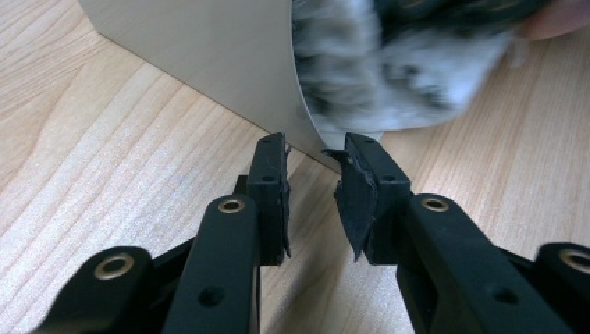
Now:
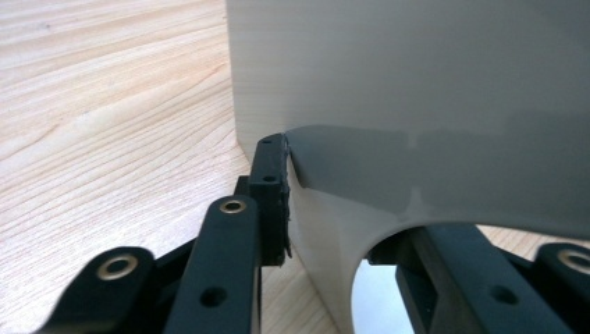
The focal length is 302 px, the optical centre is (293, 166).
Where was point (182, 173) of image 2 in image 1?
[0, 72]
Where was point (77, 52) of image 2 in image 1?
out of view
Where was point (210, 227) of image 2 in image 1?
on the gripper
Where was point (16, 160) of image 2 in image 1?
out of view
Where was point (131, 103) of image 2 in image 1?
out of view
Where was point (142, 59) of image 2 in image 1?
out of view
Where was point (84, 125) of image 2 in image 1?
out of view
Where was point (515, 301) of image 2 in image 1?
on the gripper
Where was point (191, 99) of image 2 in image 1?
out of view
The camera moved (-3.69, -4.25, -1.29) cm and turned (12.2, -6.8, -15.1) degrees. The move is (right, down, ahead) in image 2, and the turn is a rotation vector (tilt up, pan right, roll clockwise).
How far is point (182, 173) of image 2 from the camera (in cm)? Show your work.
Same point in image 1: (0, 72)
Lens distortion: small
With the camera's turn undone = (0, 72) rotated by (-12.2, 6.8, 15.1) degrees = (98, 87)
Parallax in y = 87 - 173 = -86 px
Pixels from centre = 87 - 166 = -79 px
Depth = (focal length * move down - pixels from centre * move ahead) / parallax = (302 * (-4.25) - (-79) * (-1.29)) / (-86) = (-1283.5 - 101.91) / (-86) = -1385.41 / (-86) = 16.1 cm
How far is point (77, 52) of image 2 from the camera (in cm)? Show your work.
Same point in image 1: out of view, so can't triangulate
Depth by eye ~ 21.4 cm
